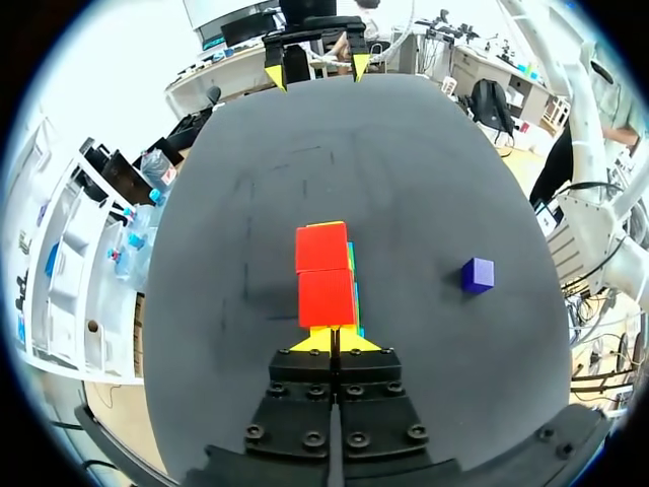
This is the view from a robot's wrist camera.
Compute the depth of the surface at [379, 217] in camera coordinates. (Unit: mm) 267 millimetres
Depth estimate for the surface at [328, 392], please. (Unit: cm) 6.5 centimetres
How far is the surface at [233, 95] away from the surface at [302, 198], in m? 3.232 metres
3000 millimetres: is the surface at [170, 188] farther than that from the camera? no
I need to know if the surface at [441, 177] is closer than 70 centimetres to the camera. yes
